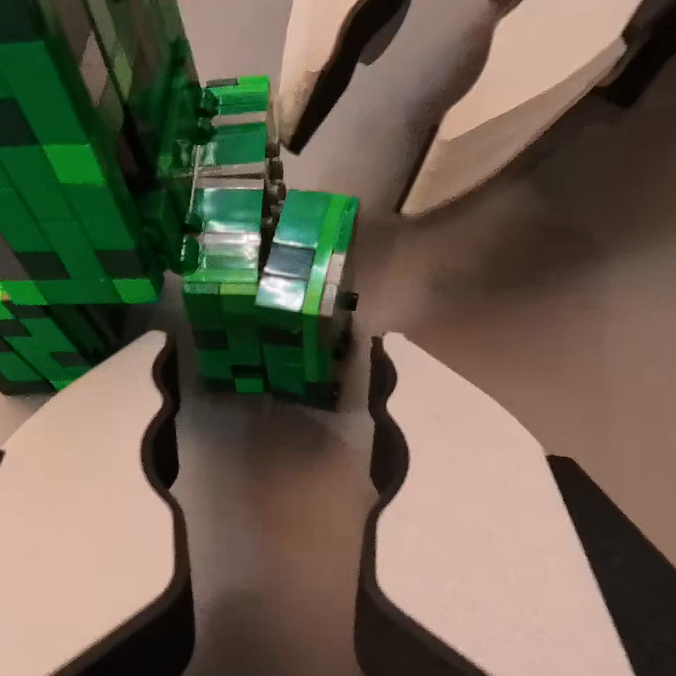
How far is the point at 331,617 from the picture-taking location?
0.14 m

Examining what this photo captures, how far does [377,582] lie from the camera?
72 millimetres

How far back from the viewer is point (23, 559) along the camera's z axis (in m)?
0.07

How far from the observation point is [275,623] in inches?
5.44

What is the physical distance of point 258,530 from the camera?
0.490 ft

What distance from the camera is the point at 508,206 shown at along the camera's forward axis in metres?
0.20

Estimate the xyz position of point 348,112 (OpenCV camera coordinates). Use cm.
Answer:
(0.2, -7.7, 22.3)

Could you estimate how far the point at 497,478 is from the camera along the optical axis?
0.09m

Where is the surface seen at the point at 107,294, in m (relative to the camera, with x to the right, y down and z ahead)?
(-0.048, -0.008, 0.121)

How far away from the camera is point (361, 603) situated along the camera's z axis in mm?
72

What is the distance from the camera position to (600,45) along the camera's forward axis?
0.14 m
